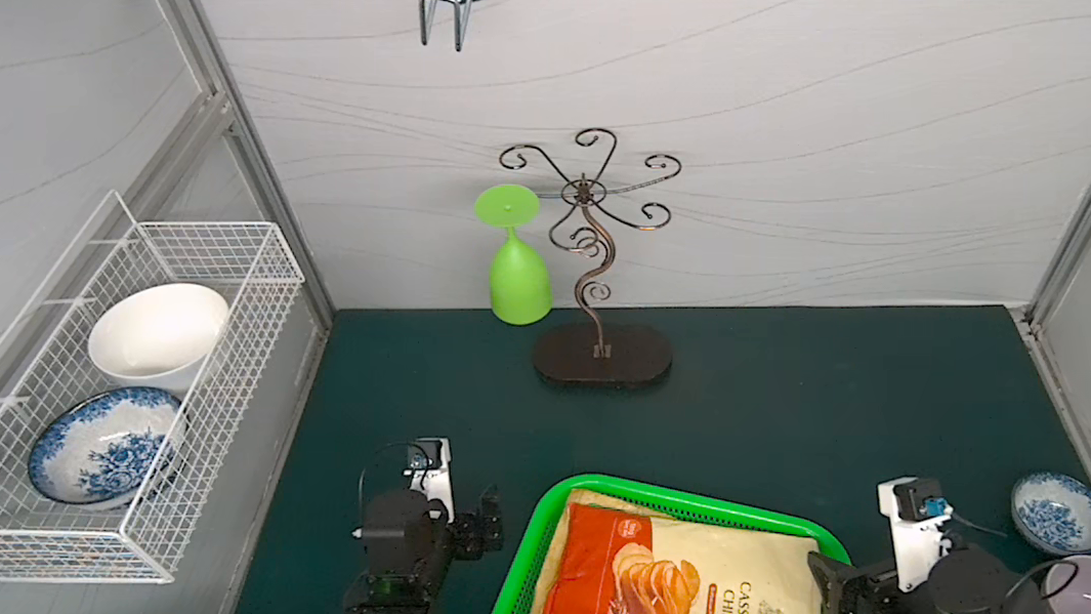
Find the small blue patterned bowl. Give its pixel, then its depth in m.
(1061, 514), 0.993 m
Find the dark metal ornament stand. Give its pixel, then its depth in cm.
(570, 356), 117.1 cm
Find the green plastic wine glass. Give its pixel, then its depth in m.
(518, 300), 0.987 m
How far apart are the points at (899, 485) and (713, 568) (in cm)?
26.2
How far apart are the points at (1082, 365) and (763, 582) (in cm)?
67.9
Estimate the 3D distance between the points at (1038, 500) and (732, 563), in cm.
45.5
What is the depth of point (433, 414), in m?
1.130
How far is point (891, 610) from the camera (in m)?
0.653
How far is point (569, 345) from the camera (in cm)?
118.2
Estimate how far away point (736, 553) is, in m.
0.842
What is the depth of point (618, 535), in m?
0.838
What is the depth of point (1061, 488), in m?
0.990
